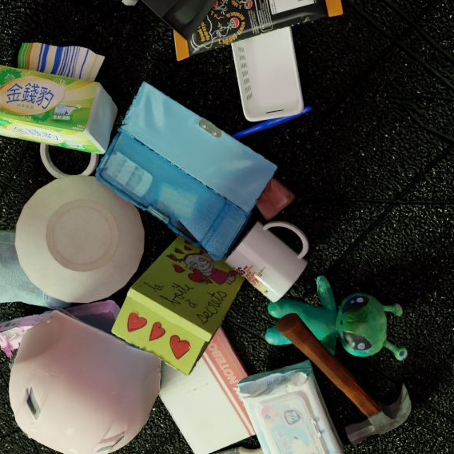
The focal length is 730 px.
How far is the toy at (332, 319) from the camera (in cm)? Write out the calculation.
Edge pixels: (264, 334), (407, 354)
Physical size across the line of sight ≈ 20.2 cm
Apparent size = √((407 - 264)² + (354 - 334)²) = 144 px
Depth = focal length × physical size / apparent size = 730 × 20.2 / 144 = 102.4 cm
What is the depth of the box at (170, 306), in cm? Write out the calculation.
Edge pixels: (204, 252), (147, 351)
Physical size across the line of sight ≈ 15.6 cm
Apparent size = √((204 - 147)² + (351 - 252)²) = 114 px
Depth = focal length × physical size / apparent size = 730 × 15.6 / 114 = 99.9 cm
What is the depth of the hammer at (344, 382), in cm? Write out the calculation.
Edge pixels: (296, 314), (374, 435)
Physical size across the line of sight ≈ 19.2 cm
Apparent size = √((374 - 296)² + (435 - 314)²) = 144 px
Depth = focal length × physical size / apparent size = 730 × 19.2 / 144 = 97.3 cm
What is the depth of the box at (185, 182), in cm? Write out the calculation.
Edge pixels: (117, 129), (250, 215)
Physical size across the line of sight ≈ 22.7 cm
Apparent size = √((250 - 117)² + (215 - 129)²) = 158 px
Depth = focal length × physical size / apparent size = 730 × 22.7 / 158 = 104.9 cm
